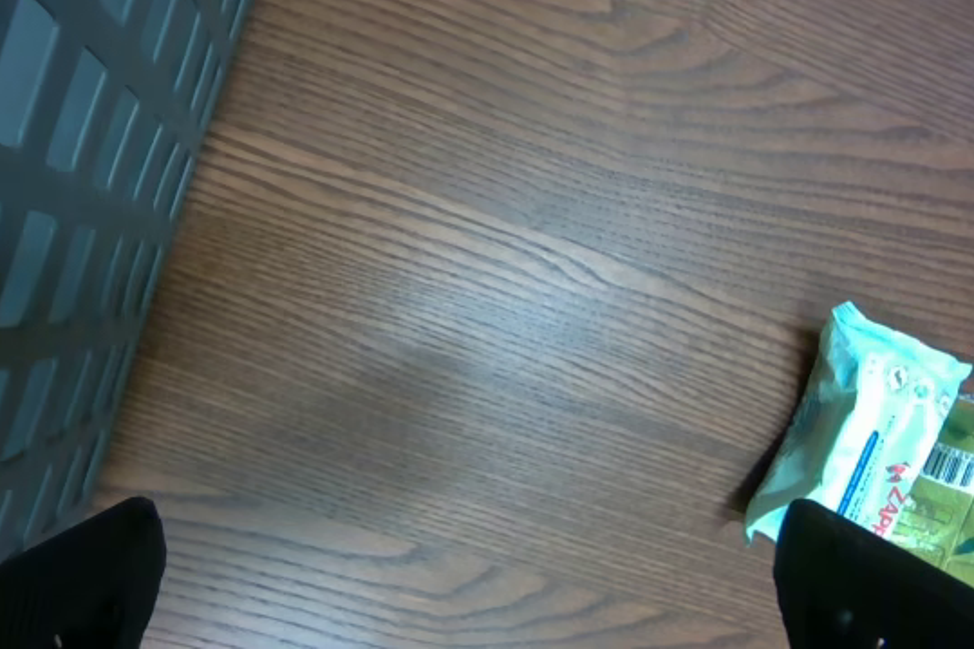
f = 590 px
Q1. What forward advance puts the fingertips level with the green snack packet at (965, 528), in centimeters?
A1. Roughly 16.4 cm ahead of the tips.

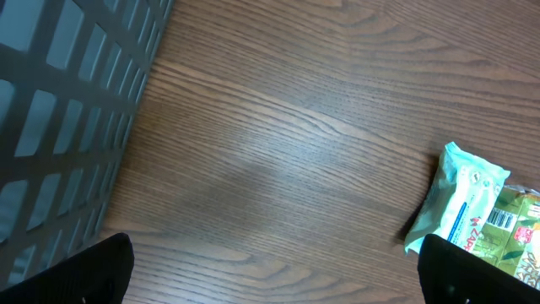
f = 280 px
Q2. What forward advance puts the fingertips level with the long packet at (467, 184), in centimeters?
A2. Roughly 16.1 cm ahead of the tips.

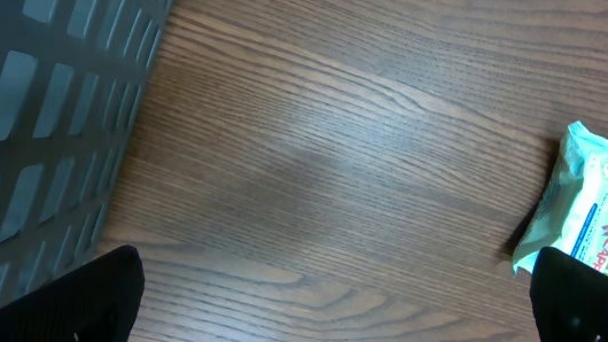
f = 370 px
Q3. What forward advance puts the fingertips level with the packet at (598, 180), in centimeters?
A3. Roughly 16.1 cm ahead of the tips.

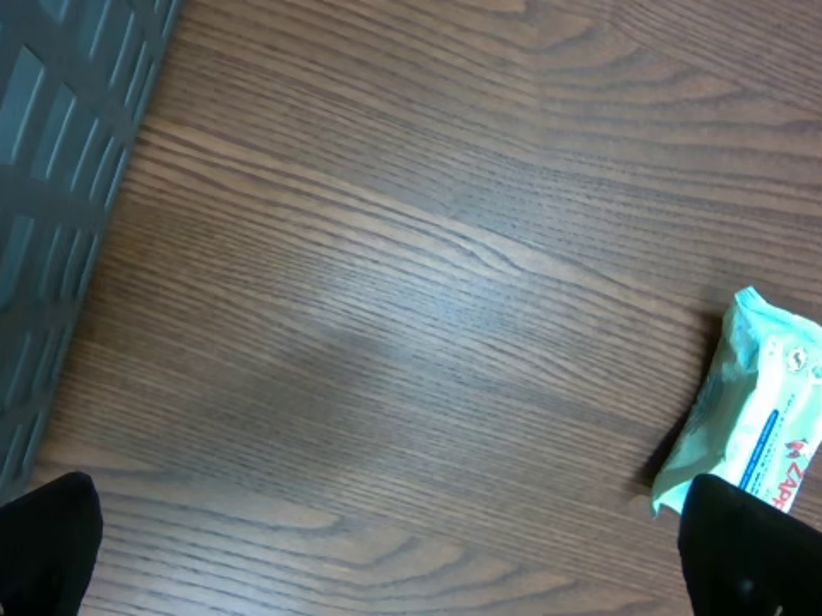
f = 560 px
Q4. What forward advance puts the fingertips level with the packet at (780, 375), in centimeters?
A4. Roughly 16.1 cm ahead of the tips.

